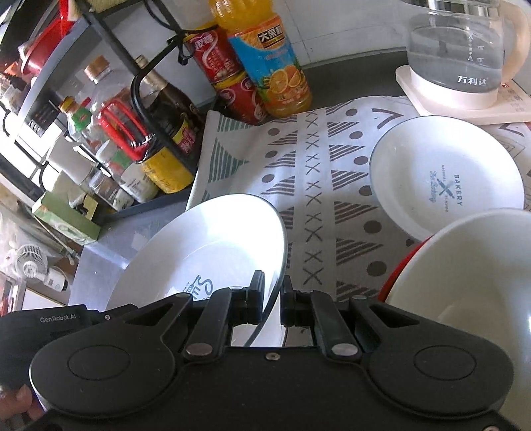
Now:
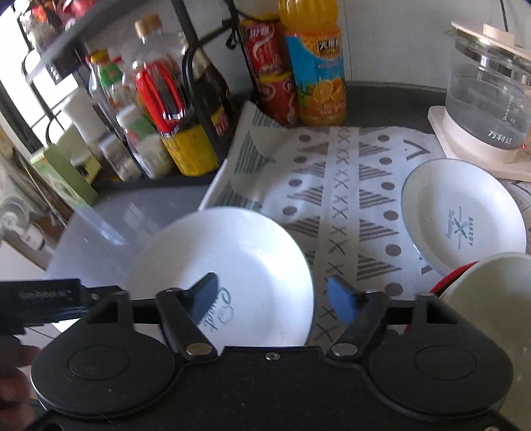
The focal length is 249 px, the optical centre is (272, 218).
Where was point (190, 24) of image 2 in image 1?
[129, 56]
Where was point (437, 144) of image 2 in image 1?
[410, 104]
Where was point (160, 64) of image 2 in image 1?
[115, 100]
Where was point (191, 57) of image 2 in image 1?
[137, 86]
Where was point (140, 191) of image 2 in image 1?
[136, 217]
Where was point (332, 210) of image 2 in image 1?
[305, 198]
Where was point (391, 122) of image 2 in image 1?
[359, 94]
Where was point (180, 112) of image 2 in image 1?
[146, 138]
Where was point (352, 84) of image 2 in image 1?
[312, 66]
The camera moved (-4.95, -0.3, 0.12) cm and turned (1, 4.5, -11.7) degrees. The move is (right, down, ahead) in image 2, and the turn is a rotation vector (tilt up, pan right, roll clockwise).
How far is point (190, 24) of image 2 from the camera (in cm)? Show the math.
In image 1: (129, 56)
Lens distortion: too large to triangulate
Estimated depth ≈ 19.2 cm
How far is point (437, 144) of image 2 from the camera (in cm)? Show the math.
In image 1: (410, 104)
Lens distortion: too large to triangulate
Estimated depth ≈ 29.9 cm
